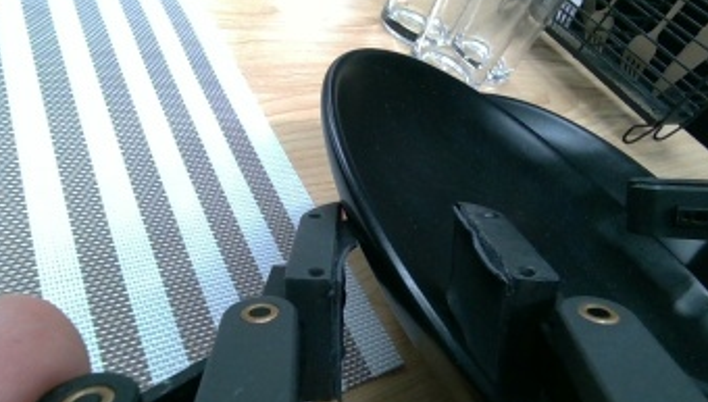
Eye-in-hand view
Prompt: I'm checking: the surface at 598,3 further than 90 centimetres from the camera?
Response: No

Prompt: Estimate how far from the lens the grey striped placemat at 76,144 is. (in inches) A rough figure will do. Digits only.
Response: 7

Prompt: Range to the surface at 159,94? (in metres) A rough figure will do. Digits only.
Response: 0.22

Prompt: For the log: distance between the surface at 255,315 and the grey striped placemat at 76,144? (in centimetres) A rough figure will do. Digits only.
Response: 15

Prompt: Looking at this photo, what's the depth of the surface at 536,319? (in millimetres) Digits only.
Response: 75

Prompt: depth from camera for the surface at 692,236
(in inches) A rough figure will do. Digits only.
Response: 8

